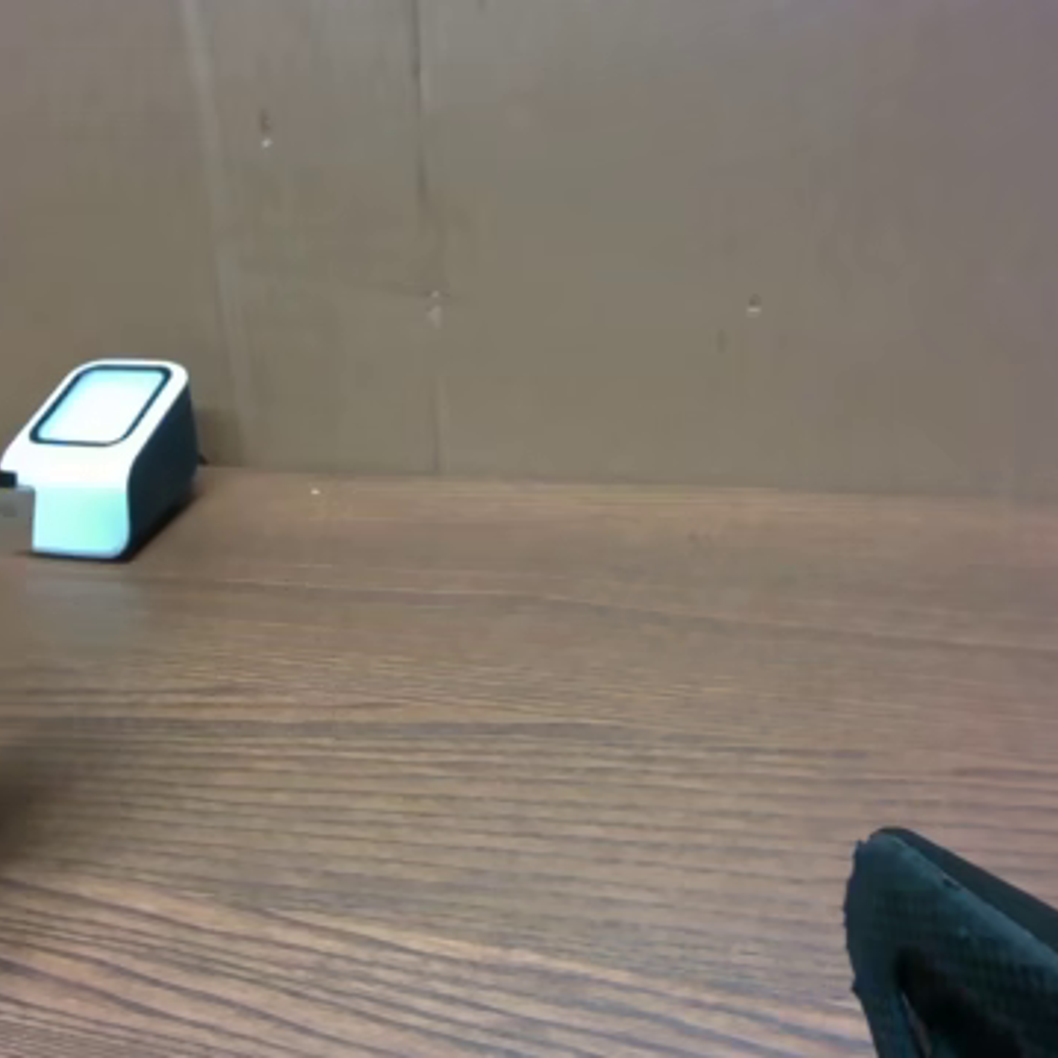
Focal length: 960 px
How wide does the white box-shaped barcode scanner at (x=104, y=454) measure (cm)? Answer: 12 centimetres
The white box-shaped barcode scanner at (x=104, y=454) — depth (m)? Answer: 0.56 metres
